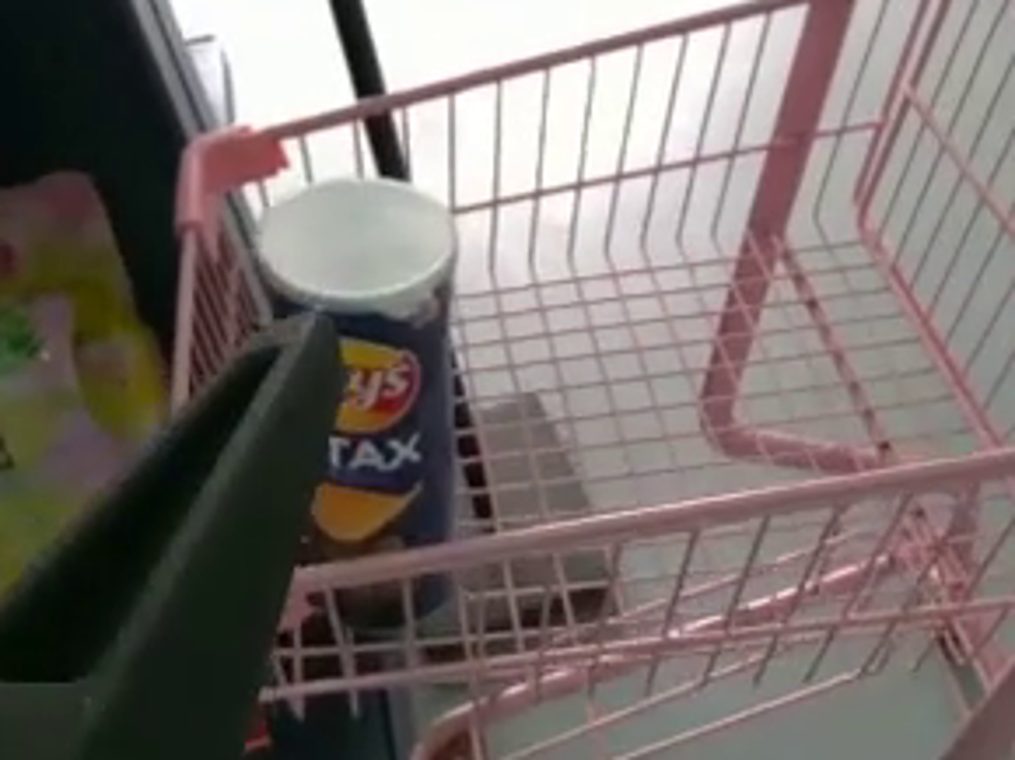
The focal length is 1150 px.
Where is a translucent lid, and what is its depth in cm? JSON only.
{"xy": [355, 243], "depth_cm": 39.9}
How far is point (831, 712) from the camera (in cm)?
113.9
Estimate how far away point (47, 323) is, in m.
0.552
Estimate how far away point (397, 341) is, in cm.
40.2
